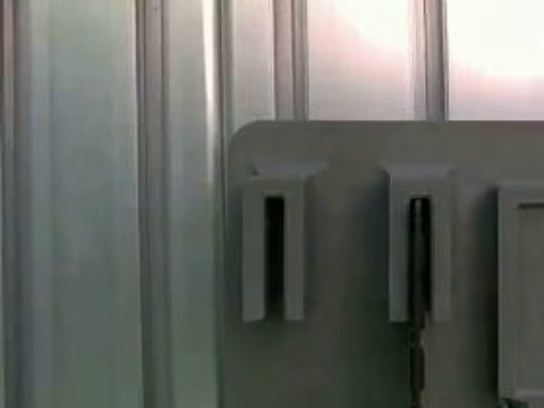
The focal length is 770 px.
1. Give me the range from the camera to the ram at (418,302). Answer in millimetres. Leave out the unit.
194
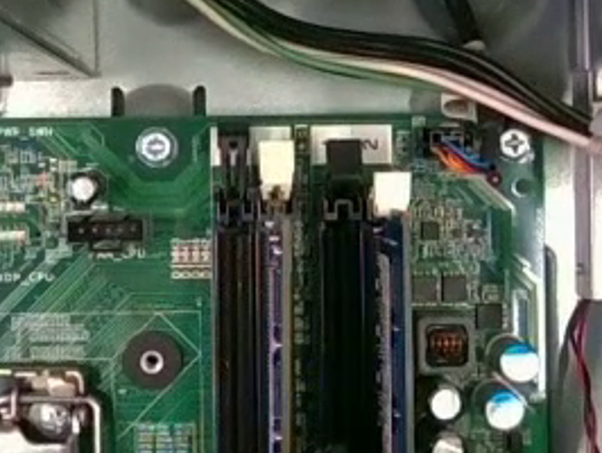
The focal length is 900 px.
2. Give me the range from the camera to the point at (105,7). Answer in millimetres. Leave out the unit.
185
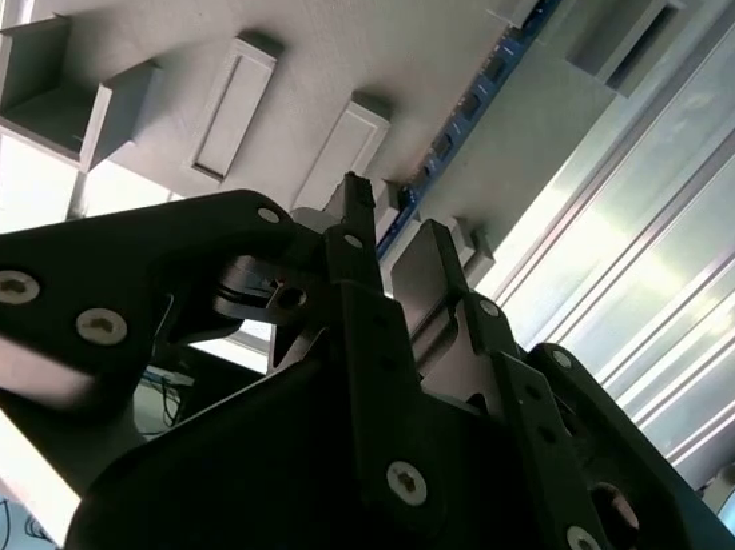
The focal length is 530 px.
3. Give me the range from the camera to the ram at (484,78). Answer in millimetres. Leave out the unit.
192
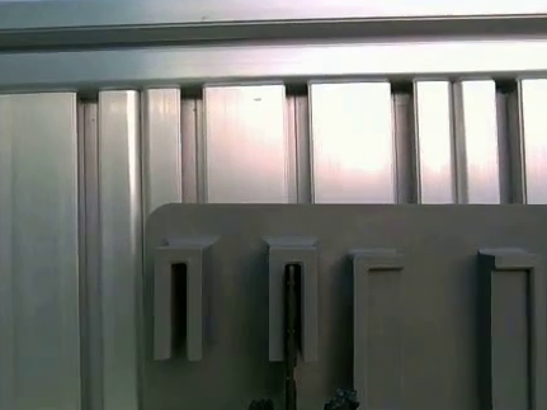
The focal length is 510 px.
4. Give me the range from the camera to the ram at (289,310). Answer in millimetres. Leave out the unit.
165
